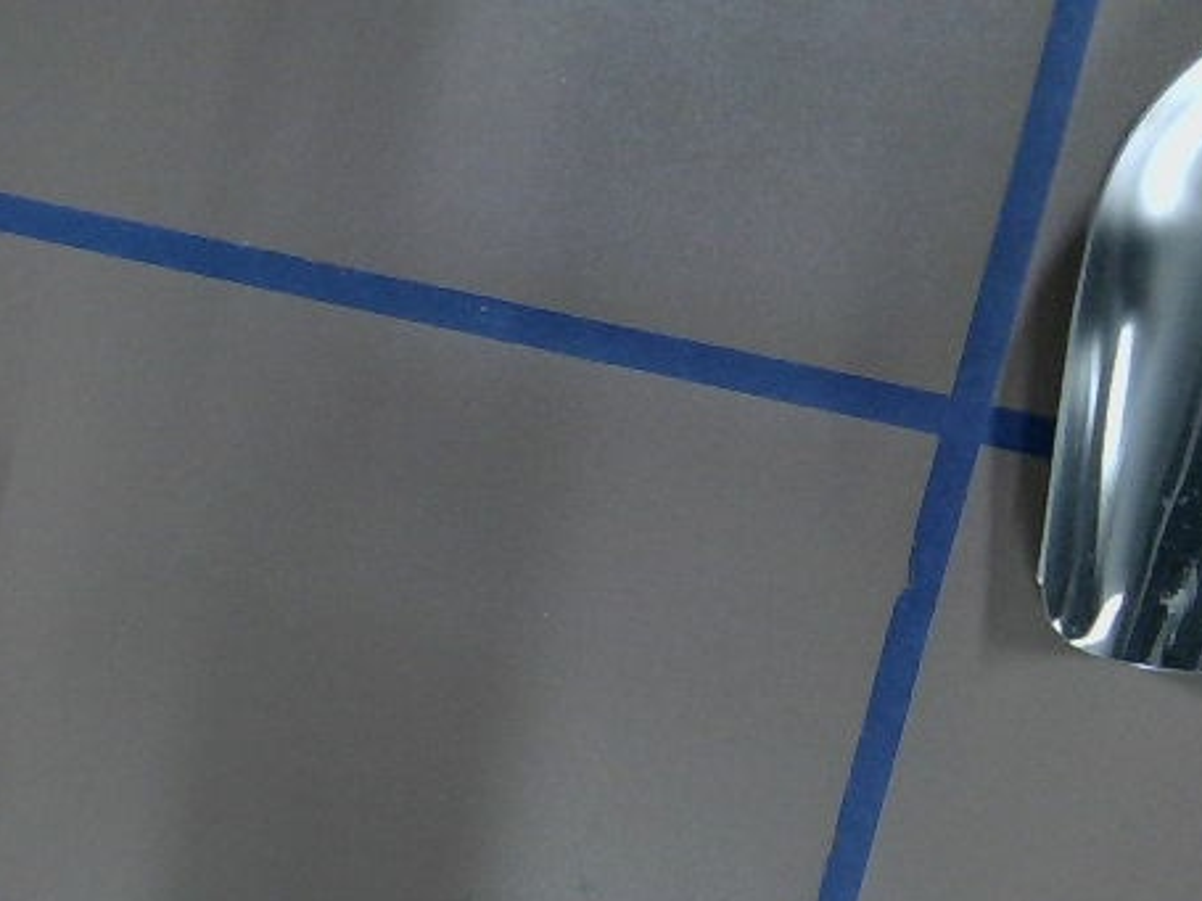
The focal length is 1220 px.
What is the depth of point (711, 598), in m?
0.311
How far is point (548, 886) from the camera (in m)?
0.320
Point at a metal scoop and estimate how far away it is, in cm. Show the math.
Location: (1163, 529)
Edges: (1161, 99), (1161, 667)
Size in pixels = 667 - 99 = 568 px
True size ≈ 12.7 cm
Depth = focal length · true size / size in pixels = 1220 · 12.7 / 568 = 27.3 cm
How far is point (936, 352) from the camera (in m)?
0.301
